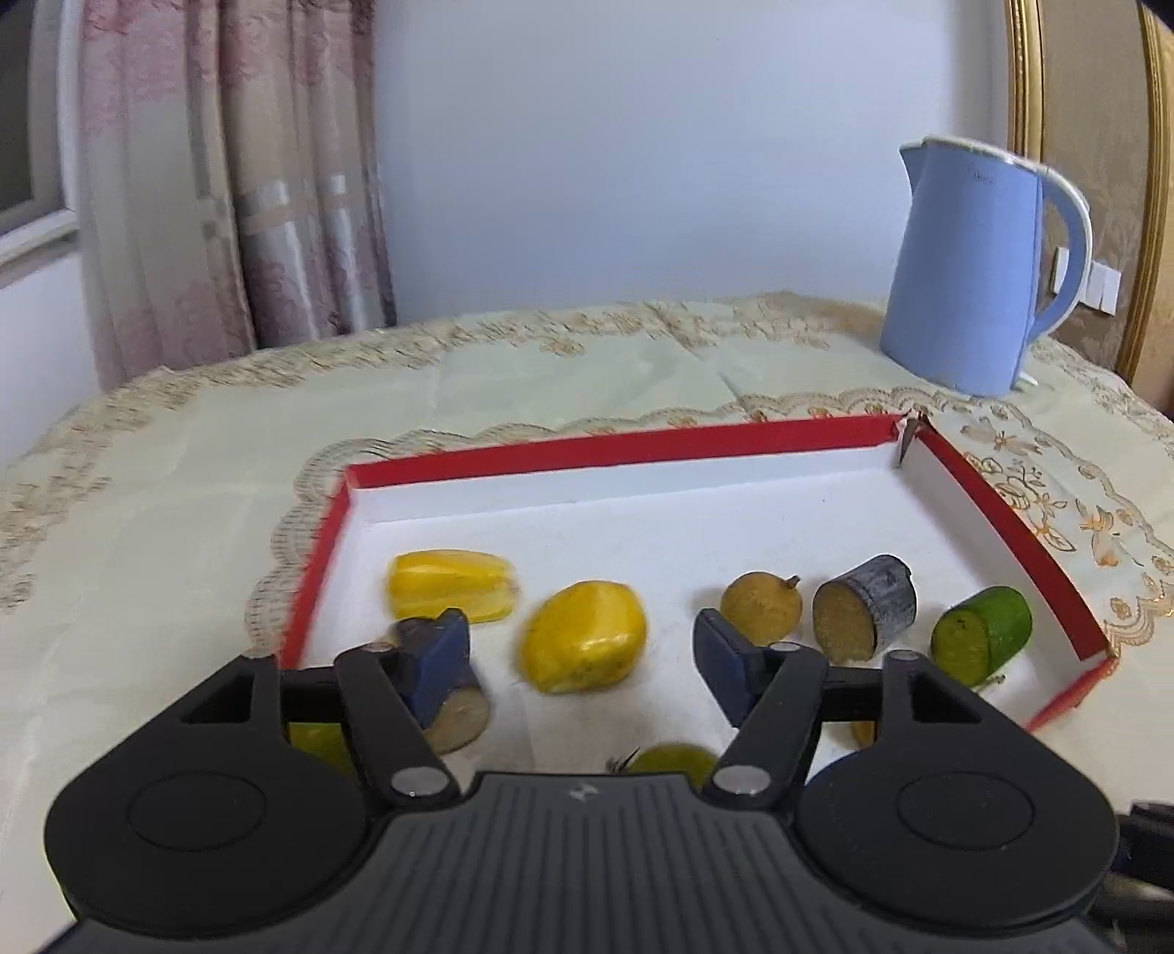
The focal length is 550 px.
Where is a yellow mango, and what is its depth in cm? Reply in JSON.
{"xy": [583, 637], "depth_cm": 17.8}
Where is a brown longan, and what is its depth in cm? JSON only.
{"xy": [759, 605], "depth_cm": 18.9}
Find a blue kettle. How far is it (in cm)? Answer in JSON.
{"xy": [967, 268], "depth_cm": 36.4}
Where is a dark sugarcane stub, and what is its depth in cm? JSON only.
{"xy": [866, 605], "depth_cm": 17.3}
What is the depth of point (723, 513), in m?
0.265
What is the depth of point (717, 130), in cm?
84.9
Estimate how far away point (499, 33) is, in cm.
80.7
